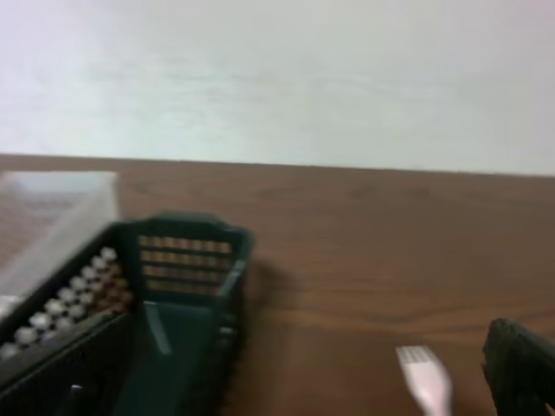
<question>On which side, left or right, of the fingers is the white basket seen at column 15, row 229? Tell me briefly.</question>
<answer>Going by the photo, left.</answer>
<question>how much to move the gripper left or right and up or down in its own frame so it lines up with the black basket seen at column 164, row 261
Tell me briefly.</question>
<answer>Move 126 millimetres left and 110 millimetres down.</answer>
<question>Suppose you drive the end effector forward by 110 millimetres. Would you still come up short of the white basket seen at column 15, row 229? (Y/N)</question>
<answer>Y.</answer>
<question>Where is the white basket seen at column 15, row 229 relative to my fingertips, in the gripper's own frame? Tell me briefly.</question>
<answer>It's 308 millimetres left, 113 millimetres down and 271 millimetres forward.</answer>
